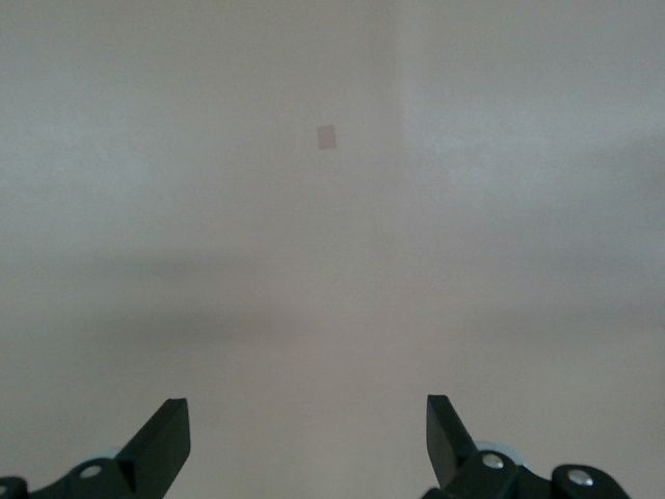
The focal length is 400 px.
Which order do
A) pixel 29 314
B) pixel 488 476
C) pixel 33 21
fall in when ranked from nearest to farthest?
pixel 488 476, pixel 33 21, pixel 29 314

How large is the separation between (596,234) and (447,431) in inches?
21.40

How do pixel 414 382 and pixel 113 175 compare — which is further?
pixel 414 382

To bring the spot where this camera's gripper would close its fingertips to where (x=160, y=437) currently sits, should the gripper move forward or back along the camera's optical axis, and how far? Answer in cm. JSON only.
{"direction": "back", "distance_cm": 3.9}

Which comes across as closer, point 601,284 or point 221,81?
point 221,81

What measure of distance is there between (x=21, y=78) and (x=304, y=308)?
0.46 meters

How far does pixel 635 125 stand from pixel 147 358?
0.73 meters

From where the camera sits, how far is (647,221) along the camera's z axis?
0.55m

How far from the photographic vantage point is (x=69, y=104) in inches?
19.81

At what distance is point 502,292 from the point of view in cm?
56.0

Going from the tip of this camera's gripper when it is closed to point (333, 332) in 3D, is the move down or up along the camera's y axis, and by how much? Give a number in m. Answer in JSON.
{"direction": "down", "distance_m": 0.047}

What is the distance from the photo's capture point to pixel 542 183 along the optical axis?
0.54 meters

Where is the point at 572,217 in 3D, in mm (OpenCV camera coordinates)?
(322, -49, 545)

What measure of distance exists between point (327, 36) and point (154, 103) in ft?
0.77

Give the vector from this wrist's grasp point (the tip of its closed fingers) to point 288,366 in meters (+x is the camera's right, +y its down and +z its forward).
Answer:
(-0.057, 0.097, 0.405)

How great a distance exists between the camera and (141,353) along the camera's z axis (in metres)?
0.56

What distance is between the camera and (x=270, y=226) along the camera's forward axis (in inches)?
21.11

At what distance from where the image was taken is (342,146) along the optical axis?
1.710ft

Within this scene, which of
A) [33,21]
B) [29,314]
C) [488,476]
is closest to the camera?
[488,476]

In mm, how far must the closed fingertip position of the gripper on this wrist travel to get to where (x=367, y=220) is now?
393

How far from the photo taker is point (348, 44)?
500 mm

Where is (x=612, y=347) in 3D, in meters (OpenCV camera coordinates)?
(0.400, 0.136, 0.577)

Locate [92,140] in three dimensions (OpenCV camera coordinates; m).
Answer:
(-0.311, -0.145, 0.511)

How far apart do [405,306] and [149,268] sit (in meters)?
0.35

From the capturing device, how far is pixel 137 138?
1.681 ft

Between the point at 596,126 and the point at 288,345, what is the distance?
50.7 cm

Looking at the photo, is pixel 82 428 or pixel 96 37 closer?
pixel 96 37
